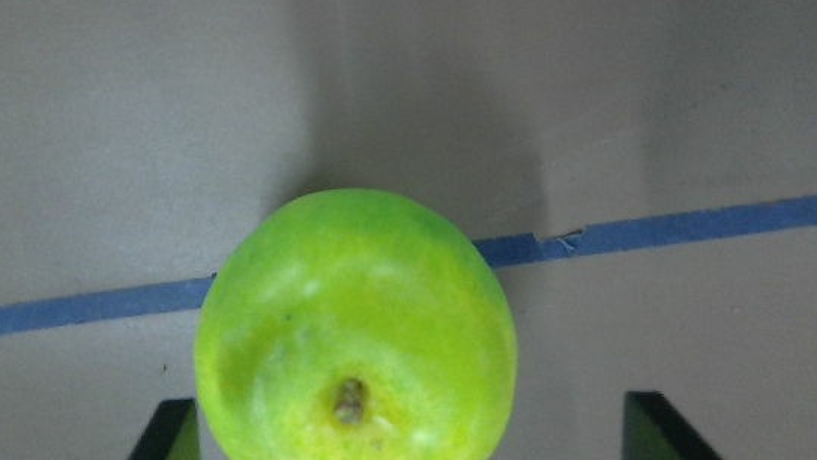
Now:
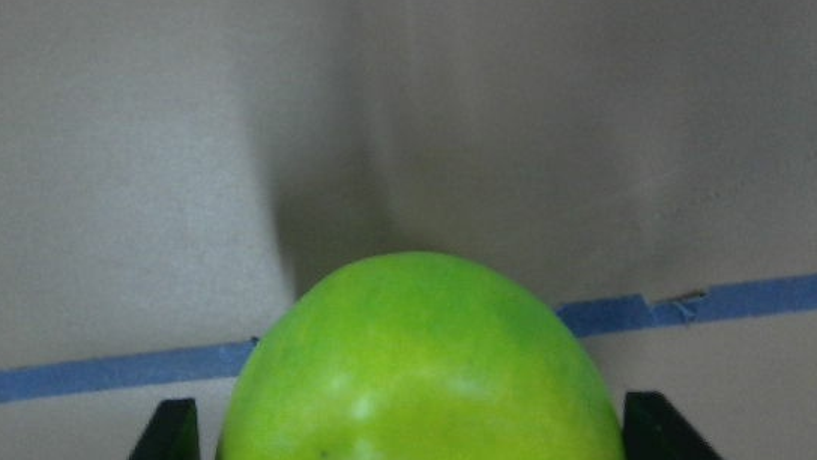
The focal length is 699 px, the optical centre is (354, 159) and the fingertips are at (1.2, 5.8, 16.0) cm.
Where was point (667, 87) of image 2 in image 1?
[547, 63]
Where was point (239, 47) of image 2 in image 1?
[201, 28]
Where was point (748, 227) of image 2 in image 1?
[615, 176]
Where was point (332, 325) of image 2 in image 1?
[291, 229]
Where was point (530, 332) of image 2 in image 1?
[442, 233]
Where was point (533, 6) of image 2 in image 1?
out of view
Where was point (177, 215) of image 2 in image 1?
[150, 169]
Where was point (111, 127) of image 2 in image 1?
[95, 95]
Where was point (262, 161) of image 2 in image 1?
[221, 123]
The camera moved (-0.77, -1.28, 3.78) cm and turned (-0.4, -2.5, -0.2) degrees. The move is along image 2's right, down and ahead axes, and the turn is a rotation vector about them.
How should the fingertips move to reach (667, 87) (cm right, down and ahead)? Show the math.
In image 1: (547, 63)
Lens distortion: small
With the camera's turn undone = (547, 63) rotated by (0.4, 2.5, 0.2) degrees = (581, 57)
Parallax in x = 581 - 667 = -86 px
Pixels from centre = 581 - 354 = 227 px
Depth = (focal length × move right - pixels from centre × move ahead) / parallax = (699 × (-0.77) - 227 × 3.78) / (-86) = (-538.23 - 858.06) / (-86) = -1396.29 / (-86) = 16.2 cm
Right of the camera = (x - centre x) × depth / focal length = (667 - 354) × 16.2 / 699 = 7.3 cm
Down from the camera = (y - centre y) × depth / focal length = (87 - 159) × 16.2 / 699 = -1.7 cm
Offset = (right, down, depth) - fingertips = (7.3, -1.7, 16.2) - (1.2, 5.8, 16.0) = (6.1, -7.5, 0.2) cm
Between the fingers? no
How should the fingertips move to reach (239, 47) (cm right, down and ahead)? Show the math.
In image 1: (201, 28)
Lens distortion: small
With the camera's turn undone = (201, 28) rotated by (0.4, 2.5, 0.2) degrees = (233, 24)
Parallax in y = 24 - 47 = -23 px
Pixels from centre = 24 - 159 = -135 px
Depth = (focal length × move down - pixels from centre × move ahead) / parallax = (699 × (-1.28) - (-135) × 3.78) / (-23) = (-894.72 - (-510.3)) / (-23) = -384.42 / (-23) = 16.7 cm
Right of the camera = (x - centre x) × depth / focal length = (239 - 354) × 16.7 / 699 = -2.7 cm
Down from the camera = (y - centre y) × depth / focal length = (47 - 159) × 16.7 / 699 = -2.7 cm
Offset = (right, down, depth) - fingertips = (-2.7, -2.7, 16.7) - (1.2, 5.8, 16.0) = (-3.9, -8.5, 0.7) cm
Between the fingers? no
